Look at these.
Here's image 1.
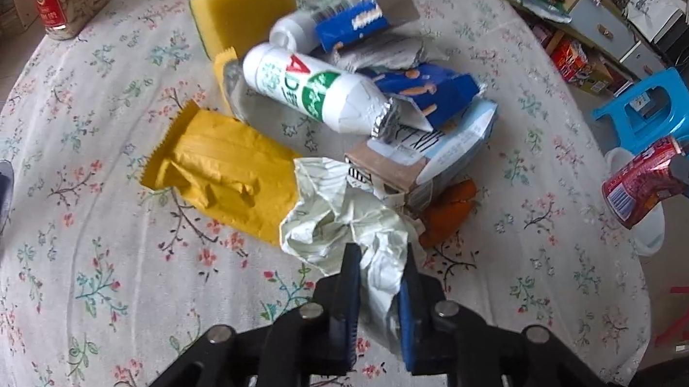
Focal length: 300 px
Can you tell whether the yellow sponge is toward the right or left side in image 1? left
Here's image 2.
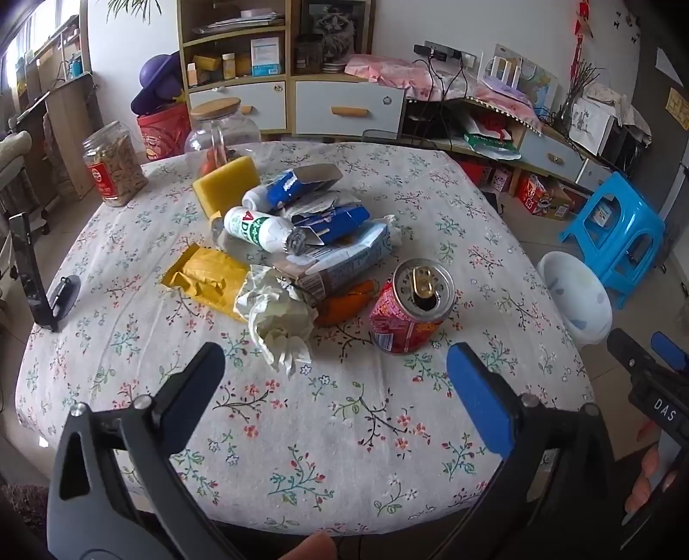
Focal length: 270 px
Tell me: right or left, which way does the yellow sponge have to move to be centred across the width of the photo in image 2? right
